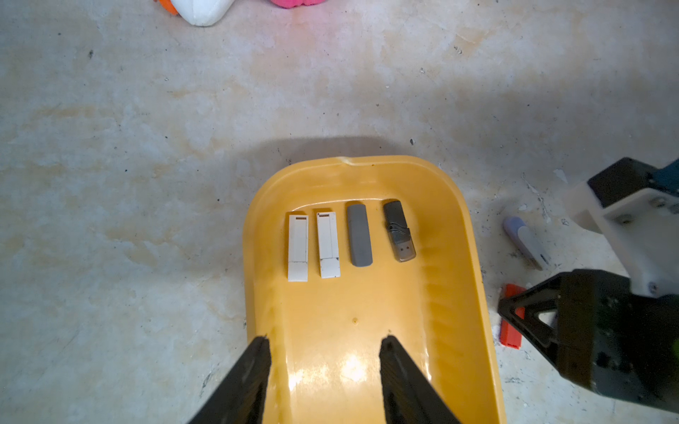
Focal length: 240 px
Operator: I need to know which of the spot at (413, 402) and the spot at (303, 301) is farther from the camera.
Robot: the spot at (303, 301)
Operator: Do you think the spot at (269, 199) or the spot at (389, 134) is closer to the camera?
Robot: the spot at (269, 199)
Operator: Report the point-to-point distance between the spot at (398, 80) and the spot at (303, 301). Report lengths in m.
Robot: 0.239 m
Operator: I'd like the distance from the camera to the spot at (111, 408). Report lengths in m.
Robot: 0.190 m
Operator: What's the range from the camera to the spot at (62, 150)? Report lengths in m.
Robot: 0.214 m
Operator: depth from camera for the spot at (398, 80)
Report lengths in m.
Robot: 0.262 m
